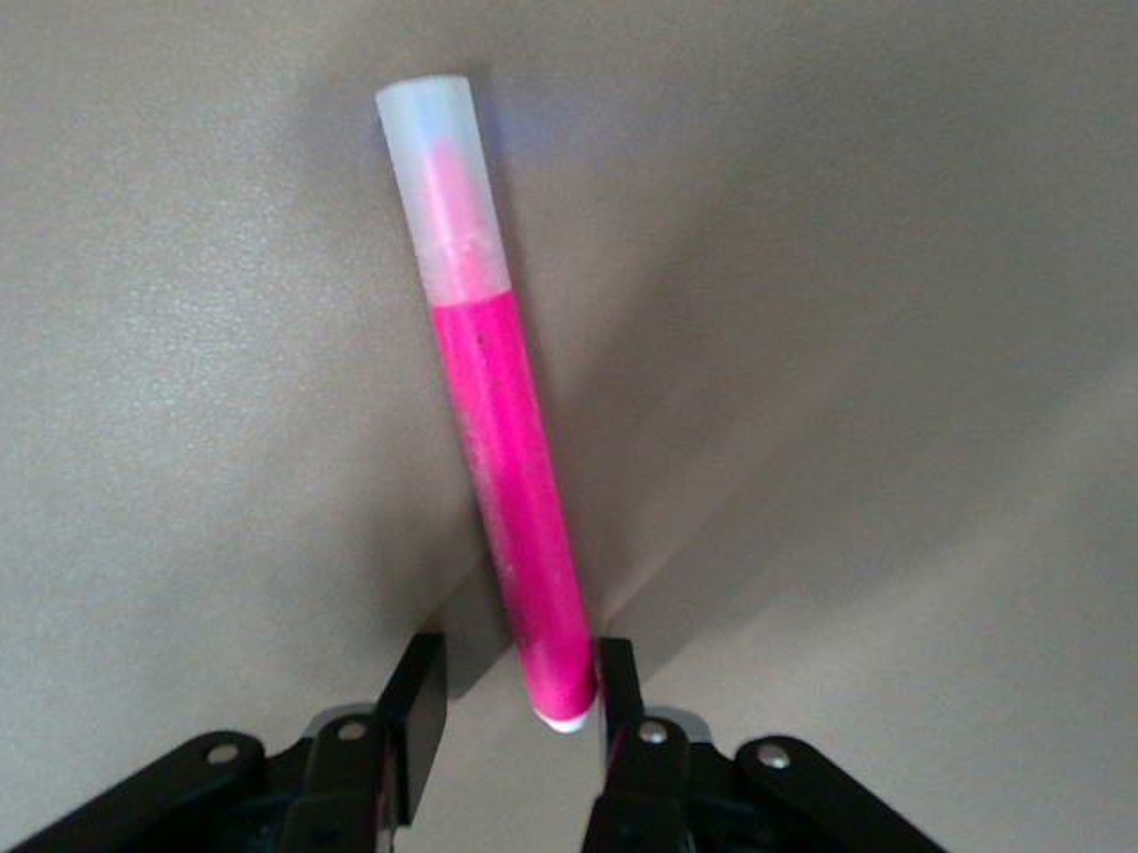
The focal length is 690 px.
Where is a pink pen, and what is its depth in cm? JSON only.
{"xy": [429, 111], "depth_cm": 10.8}
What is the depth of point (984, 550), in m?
0.160
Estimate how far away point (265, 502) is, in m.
0.141
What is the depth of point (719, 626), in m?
0.160
